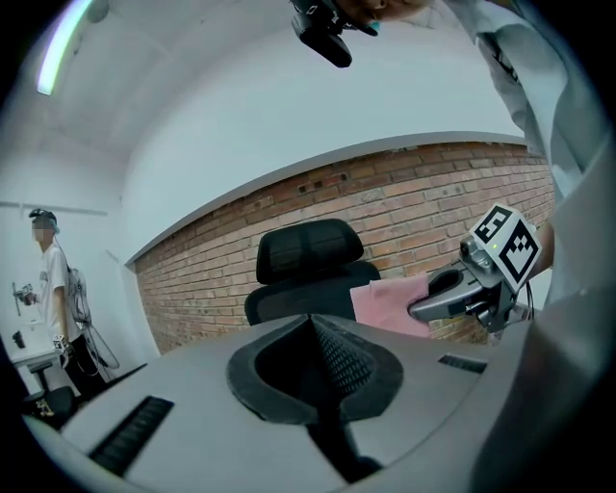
Input: Please tell me whether the spot at pixel (390, 143) or the spot at pixel (240, 177) is farther from the camera.
A. the spot at pixel (240, 177) B. the spot at pixel (390, 143)
Output: A.
Input: The spot at pixel (315, 249) vs the spot at pixel (369, 254): is the first one nearer the camera?
A. No B. Yes
Output: B.
Input: Checking: how far is the spot at pixel (298, 286) from my camera right now?
A. 1139mm B. 538mm
Output: B.
Input: Find the real distance, not the image one, between the spot at pixel (315, 249) and the spot at pixel (379, 116).
A. 410mm B. 283mm C. 594mm
Output: C.
Input: What depth would a depth sensor at the camera report for the spot at pixel (379, 116)?
A. 427mm B. 845mm
Output: A.
Input: Check whether the distance from the camera to the spot at pixel (283, 238) is below 260mm.
A. Yes B. No
Output: B.
Input: How far from the spot at pixel (369, 254) is the spot at pixel (298, 286)?
A. 105mm B. 329mm C. 186mm
Output: B.
